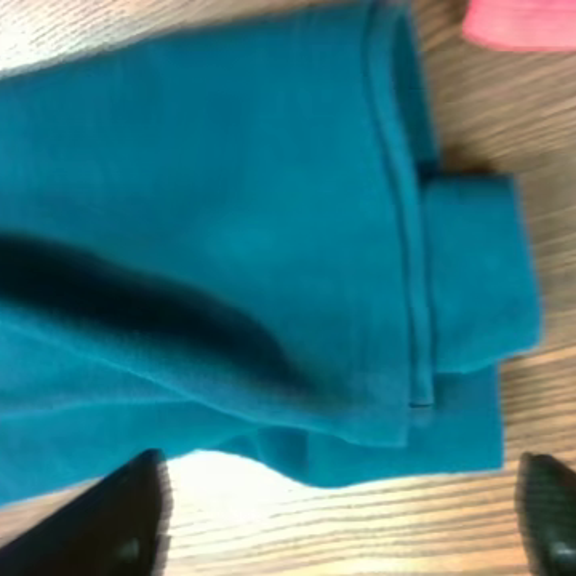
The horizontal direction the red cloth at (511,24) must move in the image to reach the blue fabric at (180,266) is left.
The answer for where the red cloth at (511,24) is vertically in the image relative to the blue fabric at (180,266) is up.
